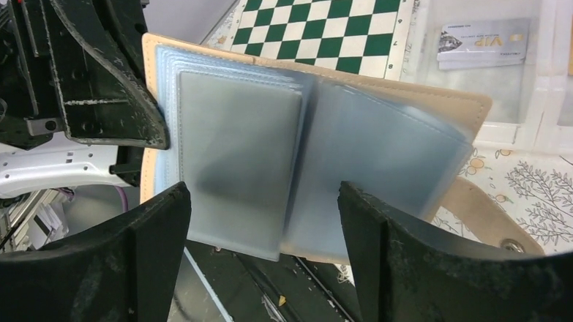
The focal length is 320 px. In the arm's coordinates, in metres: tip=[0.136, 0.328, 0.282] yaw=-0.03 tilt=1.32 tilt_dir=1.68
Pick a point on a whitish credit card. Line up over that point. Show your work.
Whitish credit card: pixel (492, 40)
Where the gripper would land: (264, 188)
Offset right in the picture ~ 0.164 m
Offset up in the picture ~ 0.225 m
Picture right, in the arm's axes = (cos(yaw), sin(yaw)) = (cos(-0.03), sin(-0.03)) = (1.000, -0.030)
Picture up, in the arm's axes = (-sin(yaw), cos(yaw)) = (0.030, 1.000)
Move = offset right * picture right + offset up * picture up = 0.164 * (1.000, -0.030) + 0.225 * (0.030, 1.000) = (0.171, 0.220) m
Target = tip + move = (0.136, 0.328) + (0.171, 0.220) = (0.307, 0.548) m
Length of the move = sqrt(0.171**2 + 0.220**2) = 0.279 m
Lined up before moving (within 0.02 m)? 0.279 >= 0.02, so no
